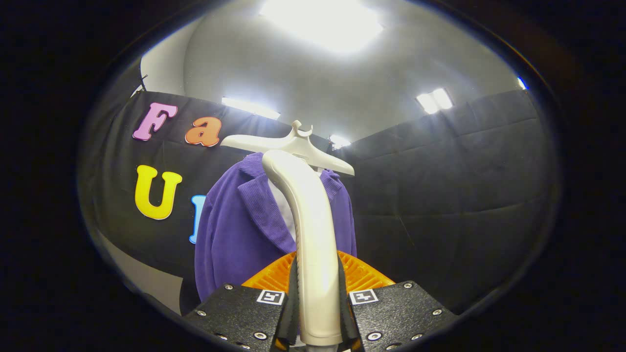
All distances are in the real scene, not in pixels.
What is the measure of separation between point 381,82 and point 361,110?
740 mm

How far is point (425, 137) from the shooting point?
2.227ft

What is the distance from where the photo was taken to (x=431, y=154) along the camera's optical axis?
0.635 metres

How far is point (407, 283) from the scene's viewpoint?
63 mm

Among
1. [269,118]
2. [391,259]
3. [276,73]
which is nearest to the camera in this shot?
[391,259]

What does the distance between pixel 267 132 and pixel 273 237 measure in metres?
1.018

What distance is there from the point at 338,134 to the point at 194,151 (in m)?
2.700

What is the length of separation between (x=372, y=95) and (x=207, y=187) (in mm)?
2379

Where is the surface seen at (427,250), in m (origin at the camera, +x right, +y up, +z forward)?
(0.479, -0.337, 0.513)

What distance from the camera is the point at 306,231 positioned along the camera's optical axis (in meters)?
0.114

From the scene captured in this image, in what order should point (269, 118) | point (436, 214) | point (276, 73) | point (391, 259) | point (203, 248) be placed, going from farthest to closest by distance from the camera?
point (276, 73) → point (269, 118) → point (391, 259) → point (436, 214) → point (203, 248)

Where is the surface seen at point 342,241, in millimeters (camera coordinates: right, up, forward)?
(66, -173, 379)

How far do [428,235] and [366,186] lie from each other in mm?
498

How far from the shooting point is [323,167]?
444 mm

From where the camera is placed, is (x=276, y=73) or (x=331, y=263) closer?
(x=331, y=263)

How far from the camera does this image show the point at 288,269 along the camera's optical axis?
100mm

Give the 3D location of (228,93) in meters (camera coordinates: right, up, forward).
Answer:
(-1.438, 1.672, 1.928)

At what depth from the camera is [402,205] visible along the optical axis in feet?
2.282

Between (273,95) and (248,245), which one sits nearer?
(248,245)

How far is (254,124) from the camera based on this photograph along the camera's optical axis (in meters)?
1.028

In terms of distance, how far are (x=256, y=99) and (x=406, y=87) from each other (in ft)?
7.615

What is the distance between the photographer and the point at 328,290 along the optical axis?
0.268 ft

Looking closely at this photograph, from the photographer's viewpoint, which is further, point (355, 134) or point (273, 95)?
point (355, 134)
